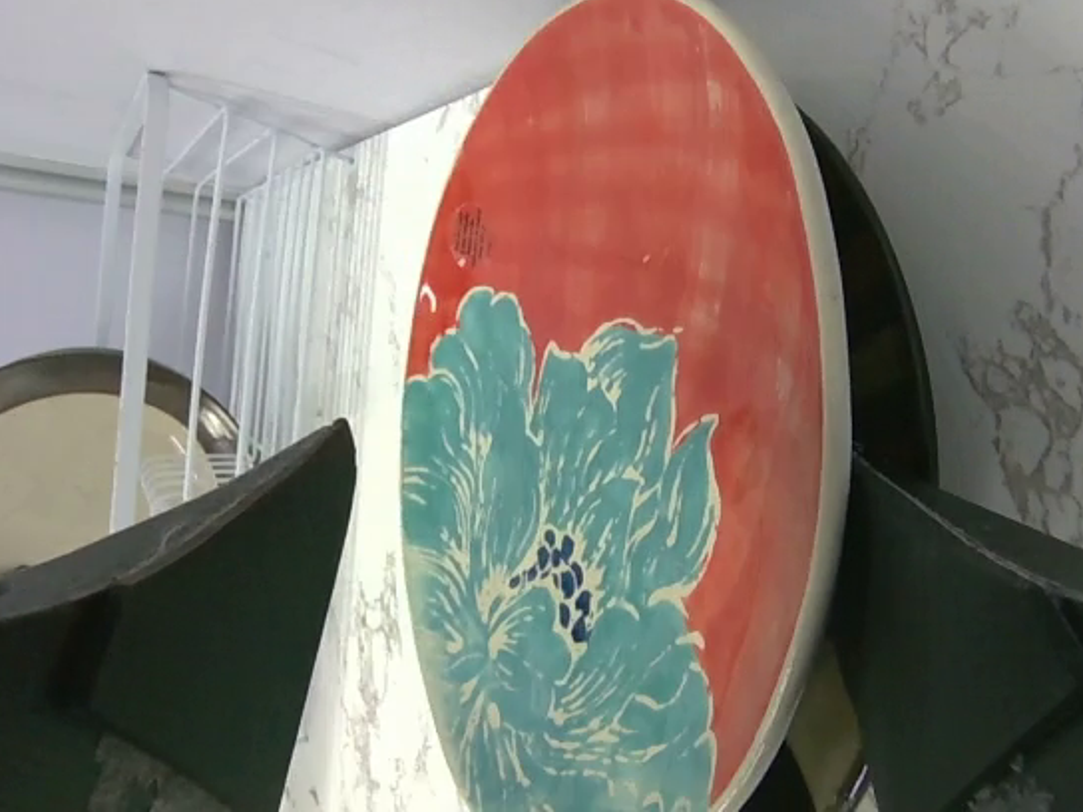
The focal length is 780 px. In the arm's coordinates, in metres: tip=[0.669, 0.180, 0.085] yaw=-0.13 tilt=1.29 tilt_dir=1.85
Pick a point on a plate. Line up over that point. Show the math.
Plate: at (620, 474)
Going straight down, the gripper lands at: (794, 456)
Offset right in the image ≈ -0.028 m
Offset up in the image ≈ -0.004 m
Image right, in the arm's axes = (cos(yaw), sin(yaw)) = (cos(-0.13), sin(-0.13)) = (0.992, -0.130)
Image up, in the arm's axes = (-sin(yaw), cos(yaw)) = (0.130, 0.992)
Move = offset right × image right + offset up × image up = -0.028 × (0.992, -0.130) + (-0.004) × (0.130, 0.992) = (-0.028, 0.000) m
Goal = tip + move = (0.669, 0.180) + (-0.028, 0.000) = (0.641, 0.180) m
Length of the move = √((-0.028)² + 0.000²) = 0.028 m
Lined up before moving (within 0.02 m)? 0.028 ≥ 0.02, so no
